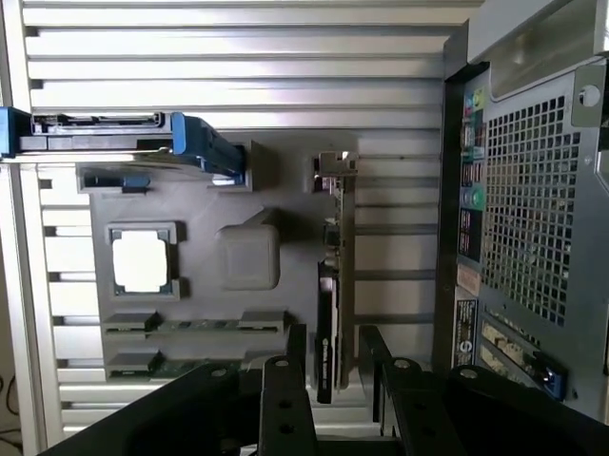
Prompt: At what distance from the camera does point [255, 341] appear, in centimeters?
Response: About 31.8 centimeters from the camera.

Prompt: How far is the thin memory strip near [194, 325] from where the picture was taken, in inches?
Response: Roughly 12.2 inches.

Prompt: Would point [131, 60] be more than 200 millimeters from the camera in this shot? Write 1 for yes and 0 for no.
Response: 1

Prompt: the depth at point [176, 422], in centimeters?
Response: I'd say 8.5 centimeters.

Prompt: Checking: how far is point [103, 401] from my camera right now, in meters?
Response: I'd estimate 0.336 meters.

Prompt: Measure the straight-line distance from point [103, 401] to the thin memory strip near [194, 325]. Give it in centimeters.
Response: It's about 12.1 centimeters.

